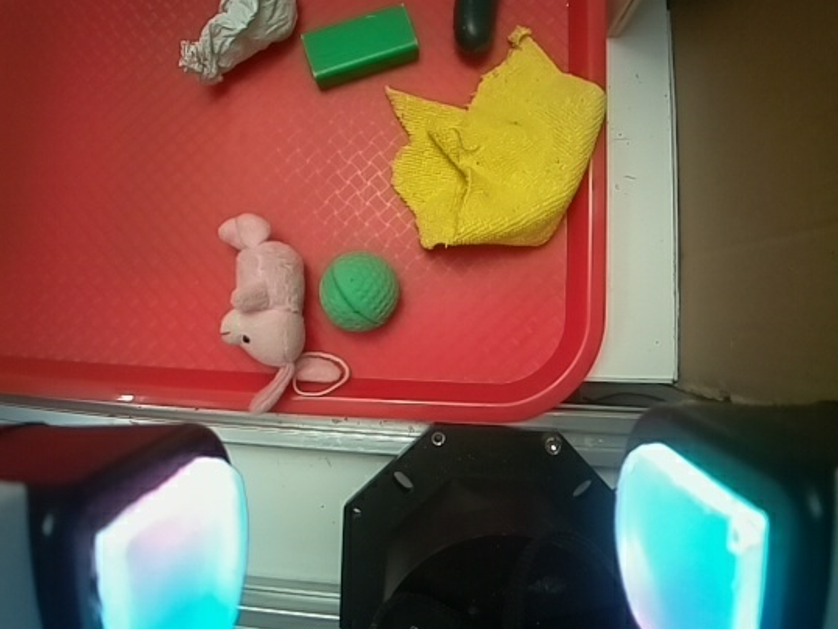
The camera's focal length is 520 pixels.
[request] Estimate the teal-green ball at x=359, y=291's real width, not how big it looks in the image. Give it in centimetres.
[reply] 3.8 centimetres
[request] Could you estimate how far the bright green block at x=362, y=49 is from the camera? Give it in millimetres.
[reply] 265 millimetres
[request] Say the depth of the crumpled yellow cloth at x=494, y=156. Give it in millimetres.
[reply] 253 millimetres
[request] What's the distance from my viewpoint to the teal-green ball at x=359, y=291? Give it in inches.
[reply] 9.4 inches
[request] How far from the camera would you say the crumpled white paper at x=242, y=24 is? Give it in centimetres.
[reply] 25.2 centimetres
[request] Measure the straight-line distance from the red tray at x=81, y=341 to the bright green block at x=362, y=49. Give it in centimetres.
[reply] 21.7 centimetres
